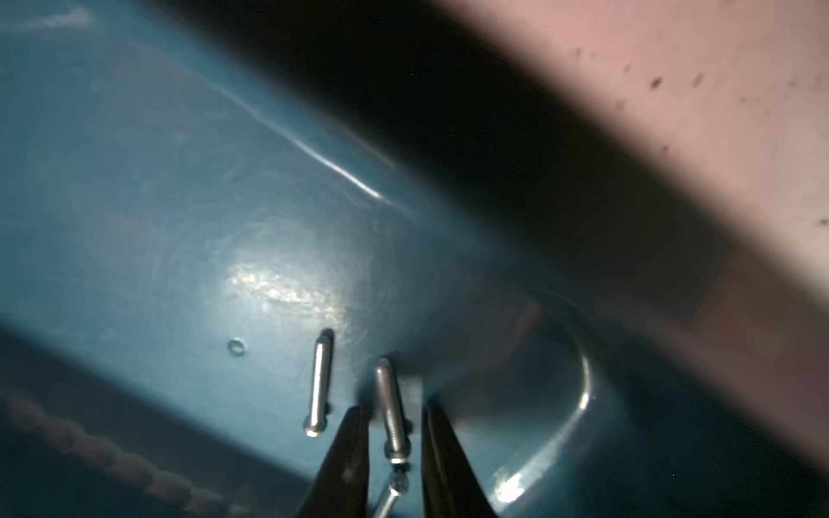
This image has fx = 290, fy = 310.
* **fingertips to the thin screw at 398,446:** 0.01 metres.
